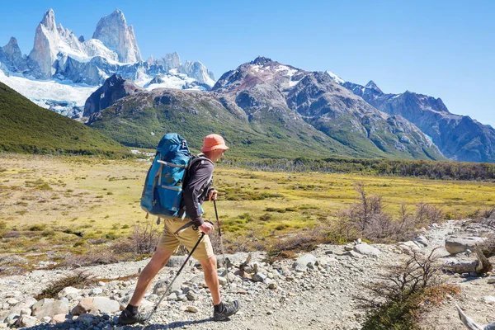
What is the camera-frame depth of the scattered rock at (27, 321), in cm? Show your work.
Opposite edges: (17, 321), (37, 321)
Real size across the line of sight ≈ 34.8 cm
Size in the image = 37 - 17 = 20 px
Focal length ≈ 310 px
Depth = focal length · real size / size in the image = 310 · 34.8 / 20 = 539.4 cm
